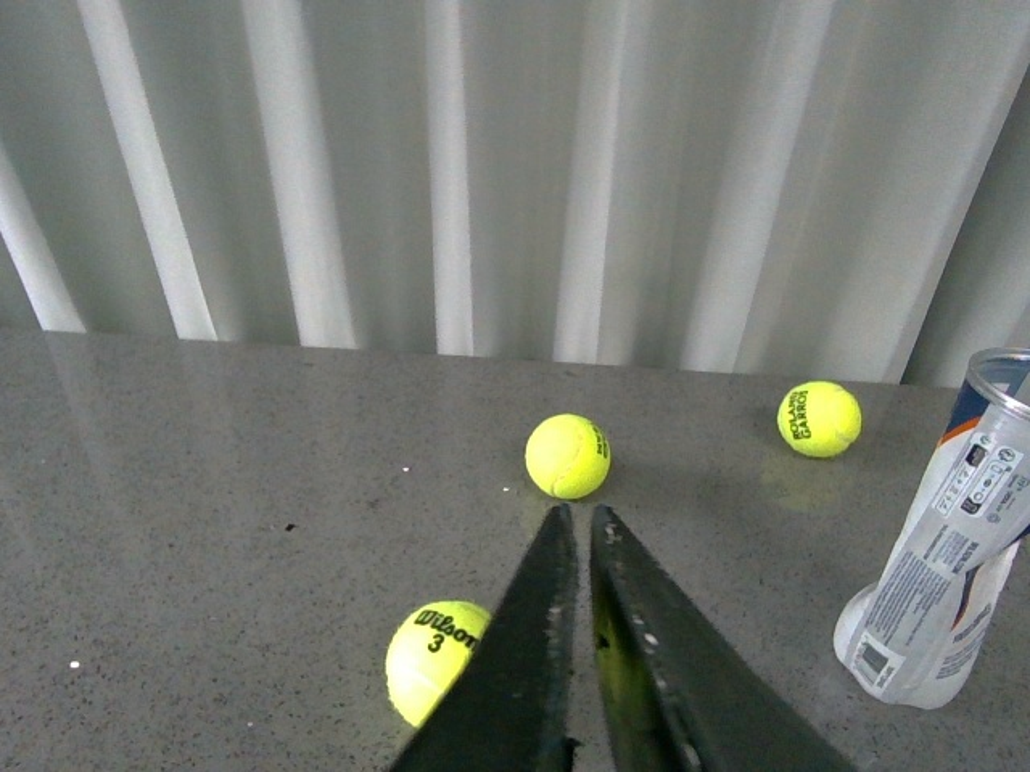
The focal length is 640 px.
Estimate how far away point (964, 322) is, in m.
0.686
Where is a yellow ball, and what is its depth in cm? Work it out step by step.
Location: (567, 449)
Edge pixels: (538, 426), (597, 485)
Size in the image = sqrt((597 - 538)^2 + (485 - 426)^2) = 83 px
Physical size: about 6.5 cm
Depth = focal length * physical size / size in the image = 640 * 6.5 / 83 = 50.1 cm
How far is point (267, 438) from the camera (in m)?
0.579
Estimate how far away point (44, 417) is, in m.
0.593
